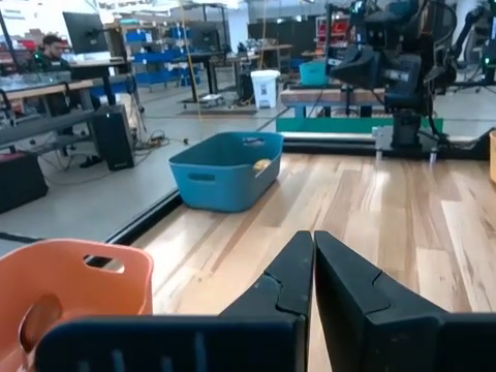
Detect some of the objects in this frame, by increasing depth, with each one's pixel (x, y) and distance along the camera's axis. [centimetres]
- blue storage bin: [216, 174], 48.5 cm
- black computer tower: [111, 132], 332.8 cm
- black monitor: [86, 31], 360.8 cm
- blue storage bin: [132, 36], 464.2 cm
- blue storage bin: [175, 32], 483.3 cm
- white bucket: [264, 82], 515.2 cm
- black computer tower: [246, 92], 552.3 cm

